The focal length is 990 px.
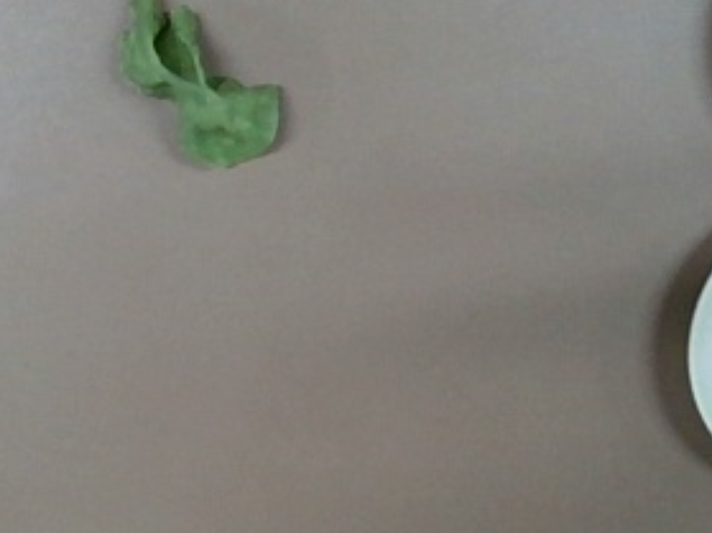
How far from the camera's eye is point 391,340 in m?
0.646

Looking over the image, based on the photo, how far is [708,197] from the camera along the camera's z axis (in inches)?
25.72

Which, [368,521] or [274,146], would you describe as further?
[368,521]

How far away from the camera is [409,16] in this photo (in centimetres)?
61.2

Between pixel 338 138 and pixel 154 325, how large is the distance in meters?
0.166

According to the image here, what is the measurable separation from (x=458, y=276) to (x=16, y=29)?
12.48 inches

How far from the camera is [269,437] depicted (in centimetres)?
64.7

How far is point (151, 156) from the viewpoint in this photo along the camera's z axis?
608mm

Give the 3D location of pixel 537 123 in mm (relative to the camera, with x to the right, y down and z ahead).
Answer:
(111, -90, 633)

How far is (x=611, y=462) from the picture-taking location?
0.677 meters

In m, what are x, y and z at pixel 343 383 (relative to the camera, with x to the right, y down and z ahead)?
(-0.010, 0.076, 0.647)

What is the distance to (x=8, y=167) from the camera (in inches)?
23.57

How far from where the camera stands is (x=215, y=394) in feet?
2.094

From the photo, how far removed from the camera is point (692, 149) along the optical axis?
647mm

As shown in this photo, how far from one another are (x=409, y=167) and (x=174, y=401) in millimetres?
213

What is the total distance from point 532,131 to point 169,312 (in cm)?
25.5

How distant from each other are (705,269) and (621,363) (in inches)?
3.16

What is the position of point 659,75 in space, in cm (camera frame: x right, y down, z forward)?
(18.7, -12.0, 63.6)

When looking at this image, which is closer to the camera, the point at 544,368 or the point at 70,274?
the point at 70,274

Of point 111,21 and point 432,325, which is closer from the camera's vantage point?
point 111,21

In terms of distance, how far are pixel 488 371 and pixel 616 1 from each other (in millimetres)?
245
